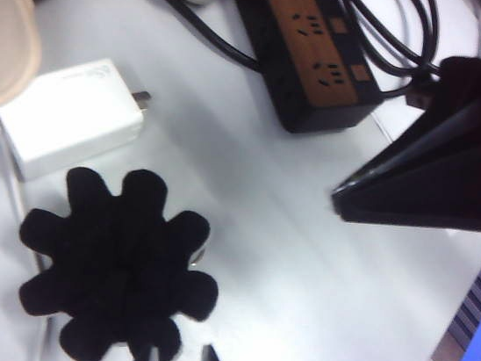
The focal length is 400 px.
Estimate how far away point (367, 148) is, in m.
0.320
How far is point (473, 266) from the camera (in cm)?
31.8
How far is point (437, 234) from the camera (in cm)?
31.5
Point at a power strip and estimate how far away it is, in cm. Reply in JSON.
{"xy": [320, 83], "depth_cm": 27.1}
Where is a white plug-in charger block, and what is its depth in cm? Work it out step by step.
Location: (79, 111)
Opposite edges: (8, 138), (129, 92)
Apparent size = √((129 - 8)² + (138 - 92)²) = 129 px
Actual size ≈ 6.6 cm
Distance from the camera = focal length · actual size / apparent size = 400 · 6.6 / 129 = 20.5 cm
